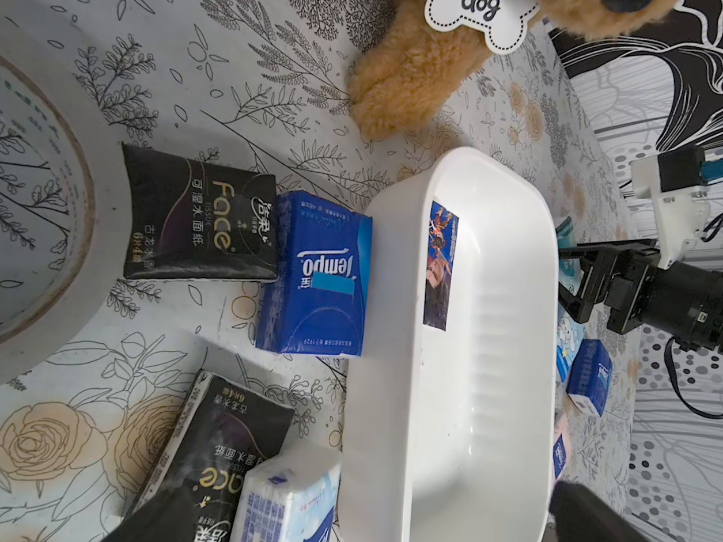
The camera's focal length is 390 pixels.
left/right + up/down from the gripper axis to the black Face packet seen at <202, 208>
Left 2.6in and up 1.6in
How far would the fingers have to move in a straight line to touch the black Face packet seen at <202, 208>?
Approx. 4.7in
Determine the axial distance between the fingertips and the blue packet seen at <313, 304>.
Approx. 4.0in
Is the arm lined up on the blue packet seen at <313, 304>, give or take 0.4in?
No
